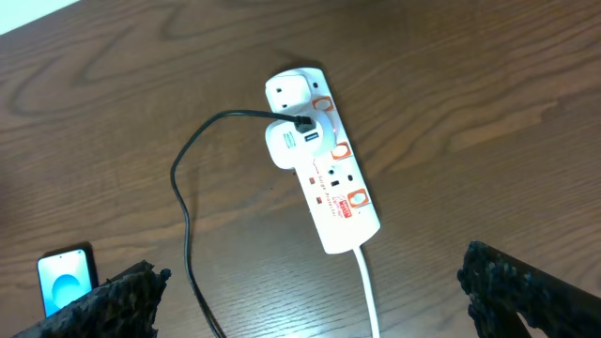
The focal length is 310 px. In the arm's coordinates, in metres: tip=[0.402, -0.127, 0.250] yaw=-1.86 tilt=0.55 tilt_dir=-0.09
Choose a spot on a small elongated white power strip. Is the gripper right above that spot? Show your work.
Small elongated white power strip: at (310, 148)
Where the gripper would land: (325, 223)
Offset right in the picture ≈ -0.013 m
Offset up in the picture ≈ 0.074 m
Picture right, in the arm's axes = (cos(yaw), sin(yaw)) = (cos(-1.86), sin(-1.86)) = (-0.285, -0.958)
Picture up, in the arm's axes = (-sin(yaw), cos(yaw)) = (0.958, -0.285)
Move = offset right × picture right + offset up × picture up = -0.013 × (-0.285, -0.958) + 0.074 × (0.958, -0.285) = (0.075, -0.009) m
Target = tip + move = (0.402, -0.127) + (0.075, -0.009) = (0.477, -0.136) m
Distance to move = √(0.075² + (-0.009)²) = 0.076 m
Lined up (within 0.02 m)? 0.076 ≥ 0.02, so no
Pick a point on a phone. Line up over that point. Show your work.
Phone: at (68, 276)
Where the gripper would land: (325, 223)
Offset right in the picture ≈ -0.324 m
Offset up in the picture ≈ -0.073 m
Picture right, in the arm's axes = (cos(yaw), sin(yaw)) = (cos(-1.86), sin(-1.86)) = (-0.285, -0.958)
Picture up, in the arm's axes = (-sin(yaw), cos(yaw)) = (0.958, -0.285)
Move = offset right × picture right + offset up × picture up = -0.324 × (-0.285, -0.958) + (-0.073) × (0.958, -0.285) = (0.022, 0.331) m
Target = tip + move = (0.402, -0.127) + (0.022, 0.331) = (0.424, 0.204) m
Distance to move = √(0.022² + 0.331²) = 0.332 m
Lined up to begin with (within 0.02 m)? 0.332 ≥ 0.02, so no
